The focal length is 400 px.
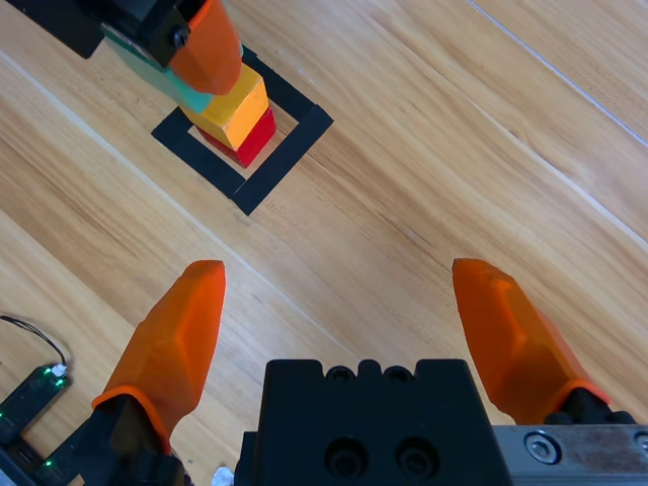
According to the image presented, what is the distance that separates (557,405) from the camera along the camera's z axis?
3.64 inches

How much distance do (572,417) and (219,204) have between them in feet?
0.884

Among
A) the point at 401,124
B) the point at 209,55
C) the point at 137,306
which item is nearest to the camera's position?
the point at 209,55

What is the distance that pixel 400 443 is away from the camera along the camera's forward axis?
0.068m

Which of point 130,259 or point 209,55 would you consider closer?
point 209,55

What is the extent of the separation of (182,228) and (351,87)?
175mm

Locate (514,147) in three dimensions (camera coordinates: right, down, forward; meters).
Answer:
(0.155, -0.084, 0.319)

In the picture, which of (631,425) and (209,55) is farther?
(209,55)

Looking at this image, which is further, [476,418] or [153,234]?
[153,234]

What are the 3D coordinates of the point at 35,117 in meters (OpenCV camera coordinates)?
(-0.227, -0.105, 0.309)

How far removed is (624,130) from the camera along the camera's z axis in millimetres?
323

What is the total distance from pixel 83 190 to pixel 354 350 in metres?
0.243

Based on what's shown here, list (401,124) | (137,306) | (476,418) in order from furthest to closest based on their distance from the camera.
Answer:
(401,124) > (137,306) > (476,418)

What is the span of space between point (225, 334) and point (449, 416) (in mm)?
248

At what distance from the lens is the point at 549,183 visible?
1.042ft

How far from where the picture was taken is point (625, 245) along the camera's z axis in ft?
1.034

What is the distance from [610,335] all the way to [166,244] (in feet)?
1.158

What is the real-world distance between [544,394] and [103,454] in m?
0.097

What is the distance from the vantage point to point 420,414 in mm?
73

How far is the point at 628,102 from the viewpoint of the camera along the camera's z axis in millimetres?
326

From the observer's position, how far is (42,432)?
0.287 m

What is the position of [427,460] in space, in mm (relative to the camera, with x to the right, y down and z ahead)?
(18, 36, 68)

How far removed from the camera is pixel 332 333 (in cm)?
30.2
